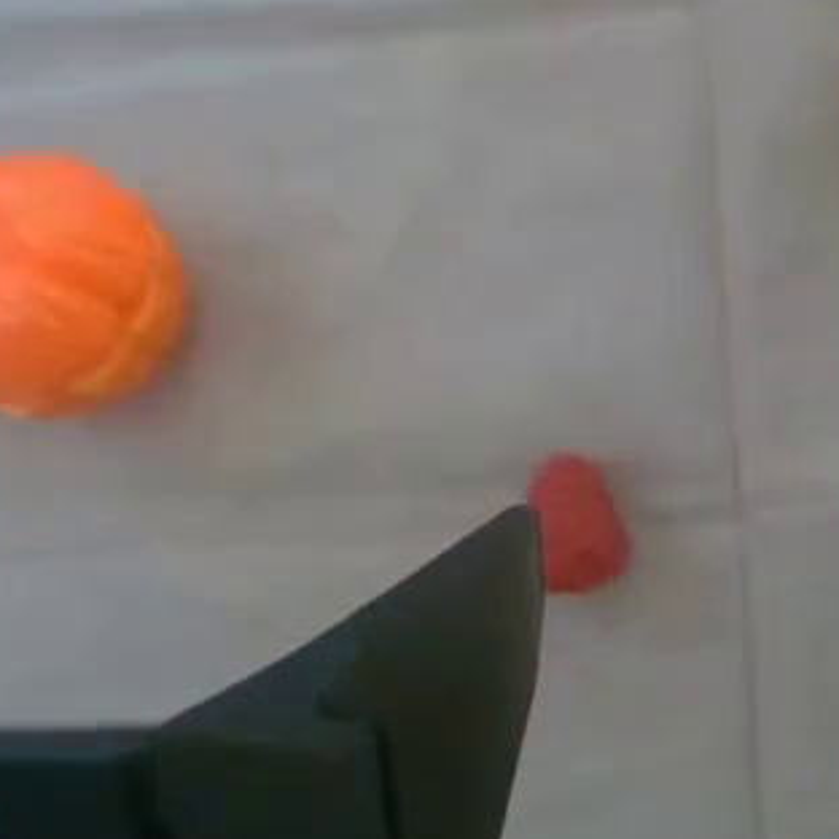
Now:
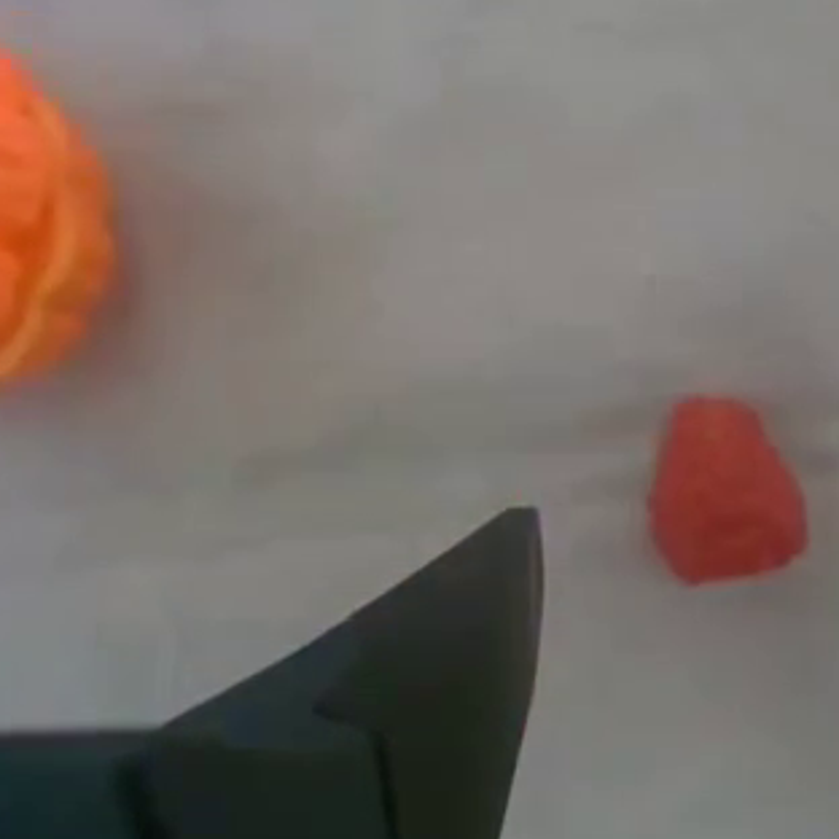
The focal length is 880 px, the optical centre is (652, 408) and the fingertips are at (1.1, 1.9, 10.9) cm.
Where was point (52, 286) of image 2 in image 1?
[136, 331]
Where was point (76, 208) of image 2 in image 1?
[160, 288]
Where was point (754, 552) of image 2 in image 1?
[584, 574]
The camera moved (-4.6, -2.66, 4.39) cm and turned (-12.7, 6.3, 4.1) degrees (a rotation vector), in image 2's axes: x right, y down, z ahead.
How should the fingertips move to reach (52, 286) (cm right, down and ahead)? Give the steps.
In image 1: (136, 331)
Lens distortion: small
With the camera's turn undone = (136, 331) rotated by (12.7, -6.3, -4.1) degrees = (-43, 159)
Disparity in y = 159 - 286 = -127 px
Pixels from centre = 159 - 408 = -249 px
Depth = (focal length × move down - pixels from centre × move ahead) / disparity = (880 × (-2.66) - (-249) × 4.39) / (-127) = (-2340.8 - (-1093.11)) / (-127) = -1247.69 / (-127) = 9.8 cm
Right of the camera = (x - centre x) × depth / focal length = (52 - 652) × 9.8 / 880 = -6.7 cm
Down from the camera = (y - centre y) × depth / focal length = (286 - 408) × 9.8 / 880 = -1.4 cm
From the fingertips = (right, down, depth) - fingertips = (-6.7, -1.4, 9.8) - (1.1, 1.9, 10.9) = (-7.8, -3.3, -1.1) cm
Would the fingertips close on that exact spot? no
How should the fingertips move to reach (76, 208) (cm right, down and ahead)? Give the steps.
In image 1: (160, 288)
Lens distortion: small
With the camera's turn undone = (160, 288) rotated by (12.7, -6.3, -4.1) degrees = (-25, 107)
Disparity in x = -25 - 76 = -101 px
Pixels from centre = -25 - 652 = -677 px
Depth = (focal length × move right - pixels from centre × move ahead) / disparity = (880 × (-4.6) - (-677) × 4.39) / (-101) = (-4048 - (-2972.03)) / (-101) = -1075.97 / (-101) = 10.7 cm
Right of the camera = (x - centre x) × depth / focal length = (76 - 652) × 10.7 / 880 = -7.0 cm
Down from the camera = (y - centre y) × depth / focal length = (208 - 408) × 10.7 / 880 = -2.4 cm
From the fingertips = (right, down, depth) - fingertips = (-7.0, -2.4, 10.7) - (1.1, 1.9, 10.9) = (-8.1, -4.3, -0.2) cm
Would the fingertips close on that exact spot? no
